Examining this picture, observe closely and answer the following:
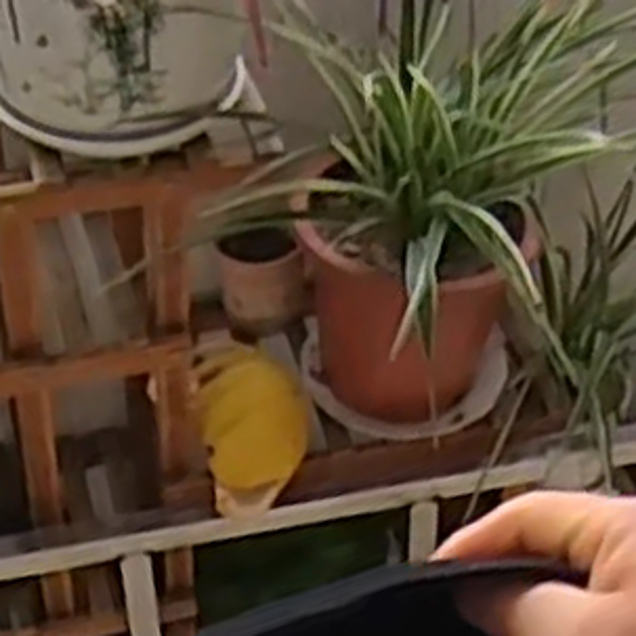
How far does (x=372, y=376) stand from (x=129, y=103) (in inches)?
16.06

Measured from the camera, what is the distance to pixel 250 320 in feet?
4.765

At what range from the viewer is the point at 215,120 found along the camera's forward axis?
3.641ft

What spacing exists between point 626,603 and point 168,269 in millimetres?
860

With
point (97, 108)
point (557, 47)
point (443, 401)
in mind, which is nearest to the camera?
point (97, 108)

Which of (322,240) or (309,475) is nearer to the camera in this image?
(322,240)

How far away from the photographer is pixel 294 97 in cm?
113.4

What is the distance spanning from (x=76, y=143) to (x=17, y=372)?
0.217 metres

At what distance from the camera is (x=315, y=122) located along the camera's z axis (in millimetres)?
1144

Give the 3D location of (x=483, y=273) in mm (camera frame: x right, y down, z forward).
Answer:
(146, -39, 1232)

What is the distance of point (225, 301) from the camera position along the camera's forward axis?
1.454m

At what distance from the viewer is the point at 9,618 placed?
1427 millimetres

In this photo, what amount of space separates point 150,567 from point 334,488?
0.195 m

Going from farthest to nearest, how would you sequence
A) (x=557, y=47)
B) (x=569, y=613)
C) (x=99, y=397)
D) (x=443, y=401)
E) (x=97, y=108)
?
(x=99, y=397) > (x=443, y=401) > (x=557, y=47) > (x=97, y=108) > (x=569, y=613)

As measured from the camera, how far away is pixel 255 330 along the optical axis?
145.7cm

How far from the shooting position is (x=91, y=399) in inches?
62.18

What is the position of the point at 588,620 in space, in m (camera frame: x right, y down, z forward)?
(0.069, 0.077, 0.348)

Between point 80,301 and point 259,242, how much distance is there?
24.0cm

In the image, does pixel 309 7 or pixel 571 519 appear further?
pixel 309 7

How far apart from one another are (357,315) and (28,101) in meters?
0.391

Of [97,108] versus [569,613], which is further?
[97,108]

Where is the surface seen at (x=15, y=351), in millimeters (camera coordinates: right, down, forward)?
(-250, 29, 1192)

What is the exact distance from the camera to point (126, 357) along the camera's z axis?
1.211 metres
